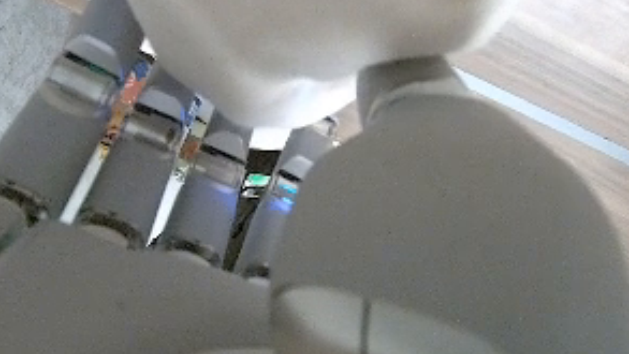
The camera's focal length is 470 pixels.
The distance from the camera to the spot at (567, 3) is 265 millimetres.
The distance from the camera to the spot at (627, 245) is 549 millimetres.
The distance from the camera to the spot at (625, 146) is 375 millimetres.
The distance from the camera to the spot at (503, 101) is 376 millimetres.
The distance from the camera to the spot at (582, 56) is 300 millimetres.
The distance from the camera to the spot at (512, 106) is 378 millimetres.
